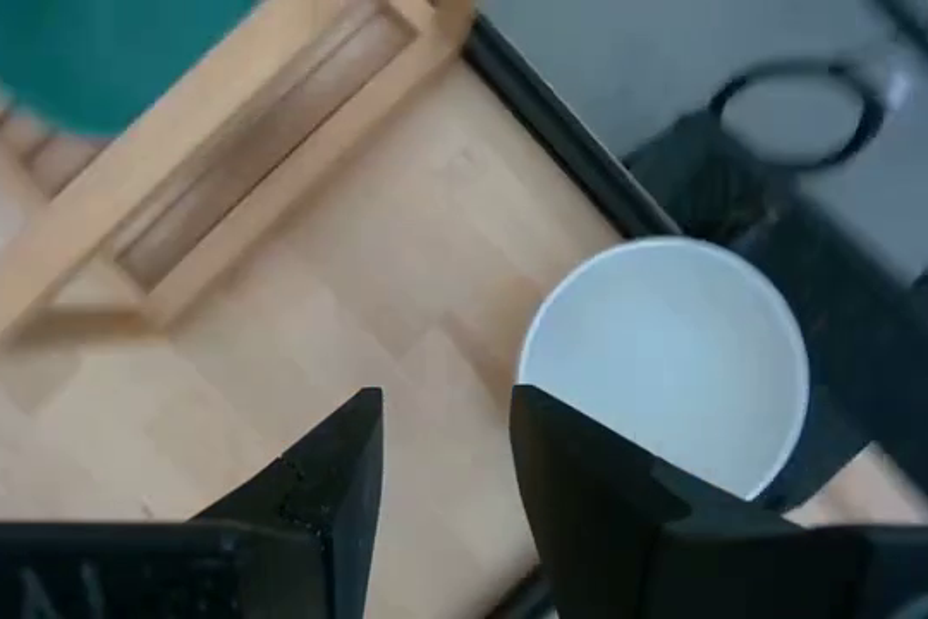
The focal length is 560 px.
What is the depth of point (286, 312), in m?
0.342
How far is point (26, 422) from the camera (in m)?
0.335
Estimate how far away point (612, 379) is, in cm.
32.7
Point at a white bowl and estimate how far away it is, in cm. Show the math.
Position in the image: (671, 372)
Edges: (560, 284), (806, 412)
Span in the image = √((806 − 560)² + (412 − 284)²) = 277 px
Actual span ≈ 14.2 cm
Depth = focal length × actual span ÷ span in the image = 560 × 14.2 ÷ 277 = 28.7 cm
